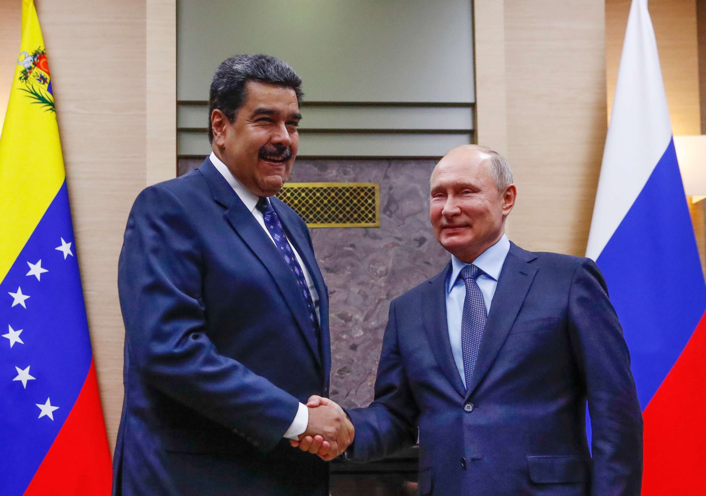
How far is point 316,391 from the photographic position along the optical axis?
1.86 m

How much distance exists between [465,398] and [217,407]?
653mm

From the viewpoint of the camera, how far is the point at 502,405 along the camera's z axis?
5.65 feet

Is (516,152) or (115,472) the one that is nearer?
(115,472)

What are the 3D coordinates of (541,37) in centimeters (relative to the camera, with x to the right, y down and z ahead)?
(101, -112, 348)

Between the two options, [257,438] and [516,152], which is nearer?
[257,438]

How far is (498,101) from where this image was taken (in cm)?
338

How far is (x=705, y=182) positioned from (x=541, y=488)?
253cm

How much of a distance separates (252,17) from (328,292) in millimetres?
1443

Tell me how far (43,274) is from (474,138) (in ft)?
7.33

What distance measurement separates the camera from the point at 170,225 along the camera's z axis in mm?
1718

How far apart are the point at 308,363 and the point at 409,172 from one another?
69.7 inches

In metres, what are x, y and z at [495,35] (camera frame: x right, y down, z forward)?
(0.74, -1.10, 3.39)

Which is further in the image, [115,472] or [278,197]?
[278,197]

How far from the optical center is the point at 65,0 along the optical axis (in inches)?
131

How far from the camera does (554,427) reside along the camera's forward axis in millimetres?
1703

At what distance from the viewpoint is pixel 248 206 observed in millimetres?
1925

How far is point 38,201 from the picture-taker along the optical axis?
3.11m

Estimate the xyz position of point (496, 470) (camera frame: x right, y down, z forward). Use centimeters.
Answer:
(37, 57, 167)

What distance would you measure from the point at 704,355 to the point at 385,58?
2.08 meters

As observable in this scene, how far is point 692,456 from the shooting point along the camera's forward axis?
2859 mm
